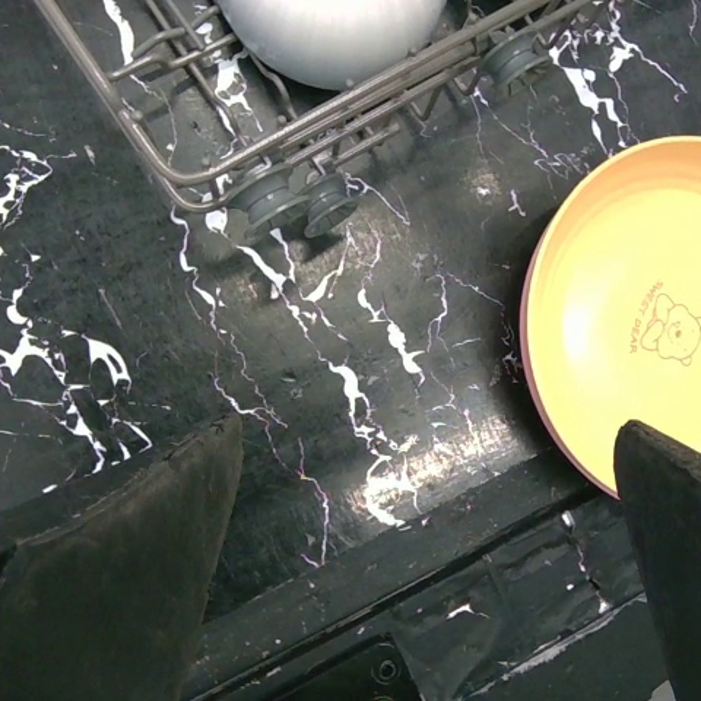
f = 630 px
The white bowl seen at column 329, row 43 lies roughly 8 inches from the fingertips.
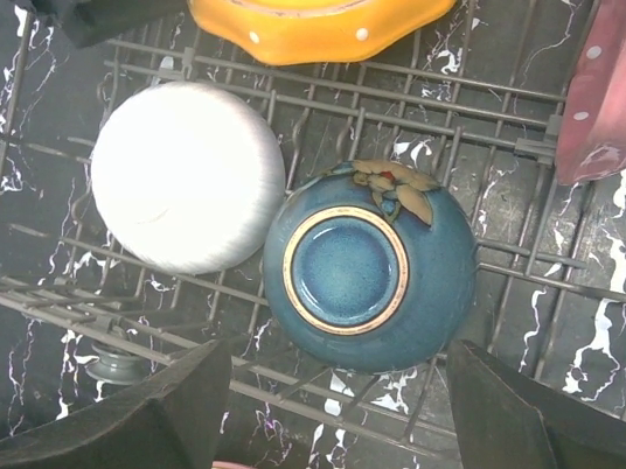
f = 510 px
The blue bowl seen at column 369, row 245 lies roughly 4 inches from the fingertips.
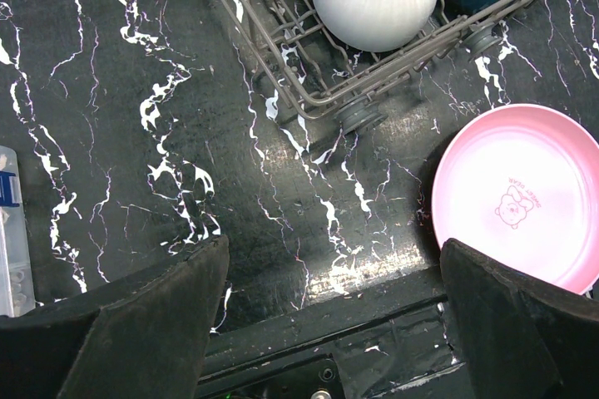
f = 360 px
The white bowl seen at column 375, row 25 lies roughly 9 inches from the fingertips.
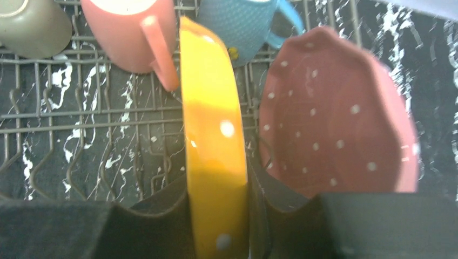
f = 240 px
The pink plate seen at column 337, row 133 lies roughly 3 inches from the fingertips.
